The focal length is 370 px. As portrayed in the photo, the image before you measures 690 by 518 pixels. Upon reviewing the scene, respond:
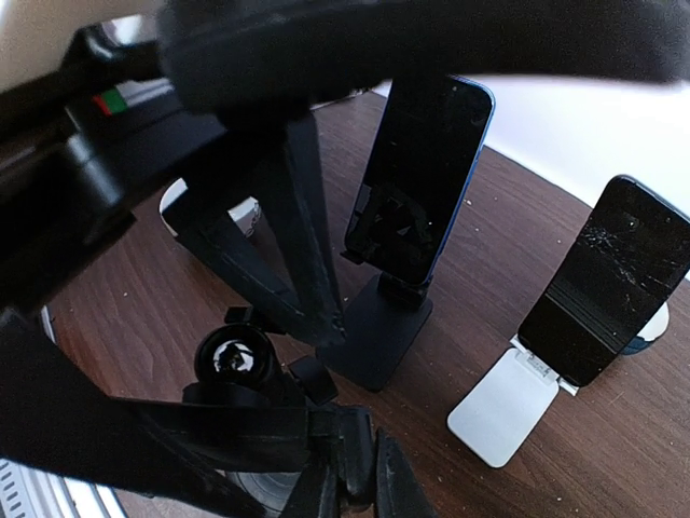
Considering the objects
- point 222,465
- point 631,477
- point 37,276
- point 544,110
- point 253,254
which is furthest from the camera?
point 544,110

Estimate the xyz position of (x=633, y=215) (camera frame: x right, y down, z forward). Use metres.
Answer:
(0.162, -0.024, 0.165)

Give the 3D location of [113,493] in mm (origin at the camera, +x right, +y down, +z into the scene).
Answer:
(-197, 197, 215)

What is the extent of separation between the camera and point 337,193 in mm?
486

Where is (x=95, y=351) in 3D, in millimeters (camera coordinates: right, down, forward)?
(-261, 97, 304)

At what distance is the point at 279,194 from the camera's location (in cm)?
9.7

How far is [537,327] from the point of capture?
0.780 ft

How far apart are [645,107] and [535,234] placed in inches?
10.78

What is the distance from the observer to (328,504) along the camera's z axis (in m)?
0.060

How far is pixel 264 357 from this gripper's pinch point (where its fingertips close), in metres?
0.043

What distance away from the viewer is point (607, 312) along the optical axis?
193 millimetres

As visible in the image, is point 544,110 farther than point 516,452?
Yes

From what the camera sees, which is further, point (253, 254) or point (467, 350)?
point (467, 350)

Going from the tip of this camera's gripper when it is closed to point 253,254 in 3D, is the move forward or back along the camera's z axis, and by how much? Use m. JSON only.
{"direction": "forward", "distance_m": 0.036}

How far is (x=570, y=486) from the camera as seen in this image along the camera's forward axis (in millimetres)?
234

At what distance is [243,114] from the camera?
75 mm

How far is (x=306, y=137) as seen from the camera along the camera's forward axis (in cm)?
9.4

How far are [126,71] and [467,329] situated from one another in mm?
350

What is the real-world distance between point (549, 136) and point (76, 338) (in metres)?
0.733

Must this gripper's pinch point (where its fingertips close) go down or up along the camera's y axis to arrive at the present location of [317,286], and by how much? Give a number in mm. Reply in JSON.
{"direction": "up", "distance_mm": 45}

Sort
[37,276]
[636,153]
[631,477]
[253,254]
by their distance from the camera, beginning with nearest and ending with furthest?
[37,276] < [253,254] < [631,477] < [636,153]

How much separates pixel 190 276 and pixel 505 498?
37.8 centimetres

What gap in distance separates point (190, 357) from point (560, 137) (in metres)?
0.618

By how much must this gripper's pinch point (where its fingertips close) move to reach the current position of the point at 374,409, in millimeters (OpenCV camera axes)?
(19, 74, 198)

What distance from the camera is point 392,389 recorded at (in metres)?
0.304

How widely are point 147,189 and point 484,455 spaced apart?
0.990ft
